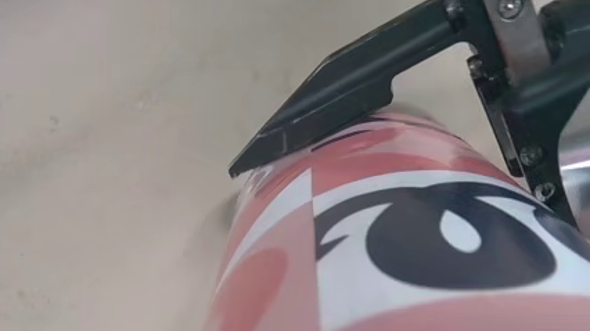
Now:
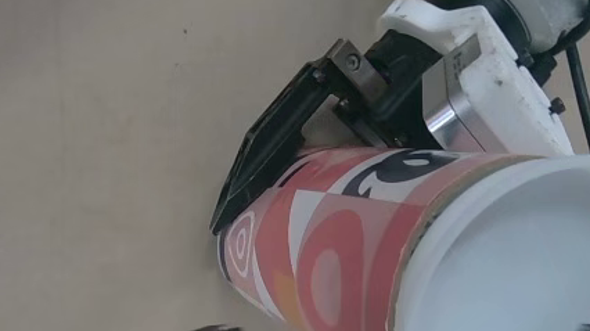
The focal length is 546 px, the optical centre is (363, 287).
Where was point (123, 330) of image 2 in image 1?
out of view
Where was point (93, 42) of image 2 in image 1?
out of view
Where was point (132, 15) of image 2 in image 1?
out of view
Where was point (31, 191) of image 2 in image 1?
out of view
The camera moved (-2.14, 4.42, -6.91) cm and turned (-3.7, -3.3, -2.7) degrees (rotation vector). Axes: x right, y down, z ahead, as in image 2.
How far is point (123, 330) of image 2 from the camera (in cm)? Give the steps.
Same point in image 1: out of view, so can't triangulate
Depth ≈ 21.2 cm
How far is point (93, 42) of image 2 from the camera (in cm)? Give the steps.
Same point in image 1: out of view, so can't triangulate
Depth ≈ 19.0 cm
